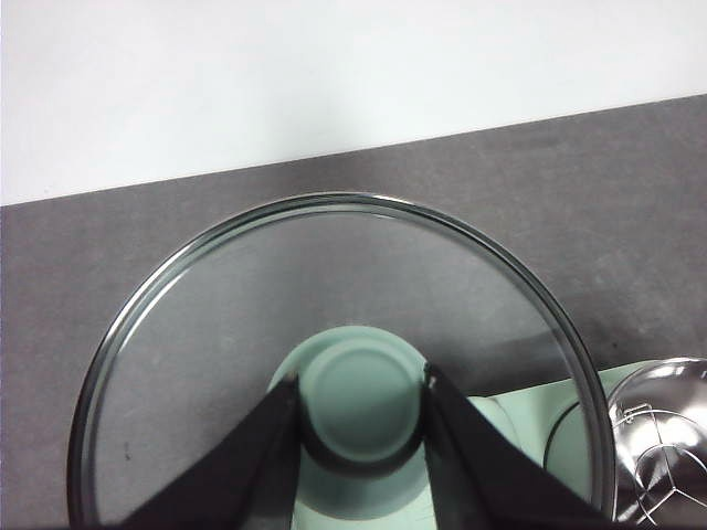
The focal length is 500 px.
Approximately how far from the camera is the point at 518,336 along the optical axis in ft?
1.464

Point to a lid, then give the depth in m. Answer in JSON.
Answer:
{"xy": [333, 366], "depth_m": 0.110}

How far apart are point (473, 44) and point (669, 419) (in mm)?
372

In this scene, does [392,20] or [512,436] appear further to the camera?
[392,20]

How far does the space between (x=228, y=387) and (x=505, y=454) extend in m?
0.398

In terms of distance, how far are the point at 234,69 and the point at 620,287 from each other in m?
0.437

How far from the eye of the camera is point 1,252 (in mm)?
514

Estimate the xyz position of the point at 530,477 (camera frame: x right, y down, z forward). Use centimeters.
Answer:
(2.5, 3.2, 7.5)

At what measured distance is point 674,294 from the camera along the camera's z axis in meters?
0.520

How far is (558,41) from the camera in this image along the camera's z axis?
52.1 cm

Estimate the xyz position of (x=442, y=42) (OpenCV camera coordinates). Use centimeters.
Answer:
(7.8, -21.5, 48.6)

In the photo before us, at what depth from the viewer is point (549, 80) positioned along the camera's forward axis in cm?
56.8

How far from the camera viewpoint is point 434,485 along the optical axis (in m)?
0.107

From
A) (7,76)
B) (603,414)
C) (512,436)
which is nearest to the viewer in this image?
(603,414)

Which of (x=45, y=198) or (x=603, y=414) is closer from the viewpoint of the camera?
(x=603, y=414)

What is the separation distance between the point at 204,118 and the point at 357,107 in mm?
156

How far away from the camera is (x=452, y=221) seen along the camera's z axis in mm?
172

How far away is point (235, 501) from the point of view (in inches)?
2.93
